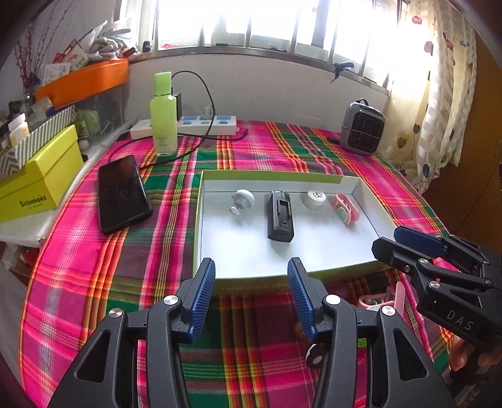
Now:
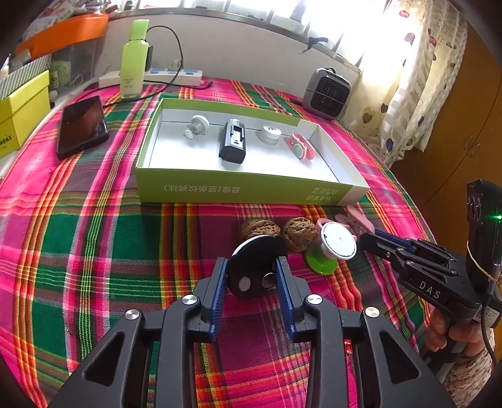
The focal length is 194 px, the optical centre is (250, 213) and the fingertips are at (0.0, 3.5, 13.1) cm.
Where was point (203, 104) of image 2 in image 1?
[245, 173]
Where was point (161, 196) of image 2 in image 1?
[219, 293]
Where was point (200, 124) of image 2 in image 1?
[245, 200]
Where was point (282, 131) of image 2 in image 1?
[326, 193]
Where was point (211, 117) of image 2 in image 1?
[255, 185]
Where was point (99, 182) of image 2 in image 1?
[152, 268]
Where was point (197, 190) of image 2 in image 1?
[253, 288]
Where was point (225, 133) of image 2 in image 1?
[272, 209]
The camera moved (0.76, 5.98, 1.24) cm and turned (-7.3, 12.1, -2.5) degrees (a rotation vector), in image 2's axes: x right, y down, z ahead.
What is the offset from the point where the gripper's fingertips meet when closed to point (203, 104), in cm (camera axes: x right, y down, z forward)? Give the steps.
Same point in image 1: (245, 173)
Lens distortion: too large to triangulate
Depth ~ 21.8 cm
Right of the camera ~ -6.1 cm
Down from the camera ~ -14.3 cm
From the fingertips = (right, down, depth) - fingertips = (-6.1, -14.3, 21.8) - (0.0, 3.5, 13.1) = (-6.1, -17.8, 8.7) cm
Between the fingers? no
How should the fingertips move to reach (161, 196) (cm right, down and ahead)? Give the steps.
Same point in image 1: (219, 293)
Lens distortion: too large to triangulate
Depth ~ 14.0 cm
Right of the camera ~ -7.0 cm
Down from the camera ~ -1.3 cm
From the fingertips = (right, down, depth) - fingertips = (-7.0, -1.3, 14.0) - (0.0, 3.5, 13.1) = (-7.0, -4.8, 0.9) cm
Between the fingers? no
